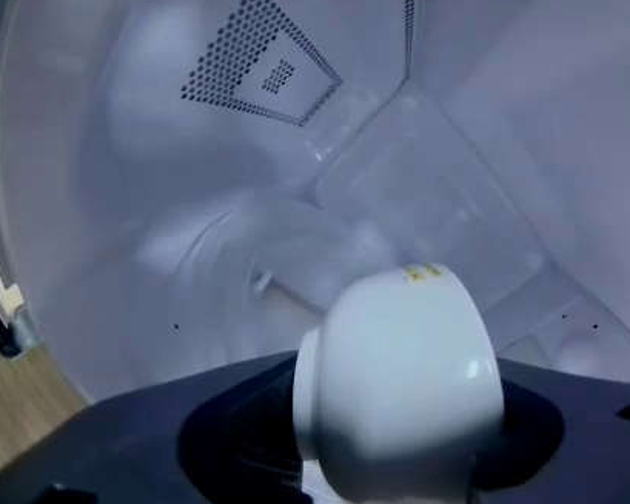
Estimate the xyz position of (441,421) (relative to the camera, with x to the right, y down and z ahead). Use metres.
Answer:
(0.035, 0.052, 0.054)

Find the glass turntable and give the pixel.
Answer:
(251, 275)

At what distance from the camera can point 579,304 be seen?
0.450 ft

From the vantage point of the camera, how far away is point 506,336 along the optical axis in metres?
0.196

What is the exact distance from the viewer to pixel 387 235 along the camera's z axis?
0.849 ft

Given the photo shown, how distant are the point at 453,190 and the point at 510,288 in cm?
14.7

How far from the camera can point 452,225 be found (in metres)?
0.237

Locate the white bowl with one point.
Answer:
(396, 383)

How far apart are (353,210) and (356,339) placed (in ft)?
0.675

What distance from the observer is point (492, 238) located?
0.725 feet

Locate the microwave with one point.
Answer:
(521, 104)

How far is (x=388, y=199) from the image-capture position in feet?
0.816

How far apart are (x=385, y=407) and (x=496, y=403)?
0.036m

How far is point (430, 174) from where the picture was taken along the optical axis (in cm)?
22.5

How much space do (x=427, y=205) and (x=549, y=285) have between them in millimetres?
176

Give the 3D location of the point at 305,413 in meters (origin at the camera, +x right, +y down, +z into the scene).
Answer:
(-0.005, 0.055, 0.073)

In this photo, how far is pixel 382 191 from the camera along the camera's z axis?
0.812 feet
